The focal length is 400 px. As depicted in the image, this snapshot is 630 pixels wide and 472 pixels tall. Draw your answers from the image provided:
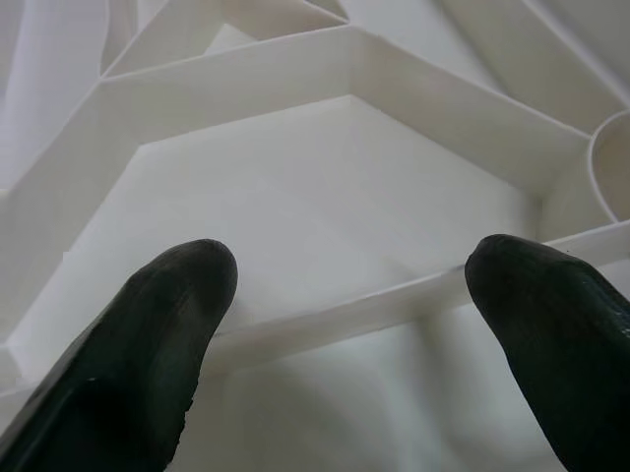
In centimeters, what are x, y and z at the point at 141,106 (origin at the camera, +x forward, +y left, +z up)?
(16.3, 7.2, 5.2)

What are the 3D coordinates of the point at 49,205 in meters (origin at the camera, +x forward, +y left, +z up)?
(0.142, 0.095, 0.010)

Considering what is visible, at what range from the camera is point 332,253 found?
13.7cm

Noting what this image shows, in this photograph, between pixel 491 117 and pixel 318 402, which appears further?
pixel 491 117

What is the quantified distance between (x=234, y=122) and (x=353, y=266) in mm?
92

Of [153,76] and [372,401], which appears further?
[153,76]

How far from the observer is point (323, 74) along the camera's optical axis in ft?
0.567

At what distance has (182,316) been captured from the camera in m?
0.072

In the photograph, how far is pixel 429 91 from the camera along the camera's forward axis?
157mm

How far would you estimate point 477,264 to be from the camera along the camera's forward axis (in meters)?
0.094

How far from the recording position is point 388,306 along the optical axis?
110 mm

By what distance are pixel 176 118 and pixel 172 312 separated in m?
0.125

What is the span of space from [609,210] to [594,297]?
0.065 metres

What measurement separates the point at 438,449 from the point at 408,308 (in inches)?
1.46

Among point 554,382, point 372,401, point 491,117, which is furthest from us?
point 491,117

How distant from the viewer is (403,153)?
0.163 metres

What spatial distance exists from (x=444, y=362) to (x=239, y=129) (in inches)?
4.99

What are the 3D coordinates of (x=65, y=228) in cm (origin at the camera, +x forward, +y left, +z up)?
(14.8, 9.3, 0.2)

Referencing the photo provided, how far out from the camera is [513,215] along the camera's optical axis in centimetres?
14.3

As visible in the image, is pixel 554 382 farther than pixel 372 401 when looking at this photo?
No

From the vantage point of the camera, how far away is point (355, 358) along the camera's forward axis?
0.388 ft

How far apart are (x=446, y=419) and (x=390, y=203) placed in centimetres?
7.5

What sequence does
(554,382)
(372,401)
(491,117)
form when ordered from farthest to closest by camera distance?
1. (491,117)
2. (372,401)
3. (554,382)
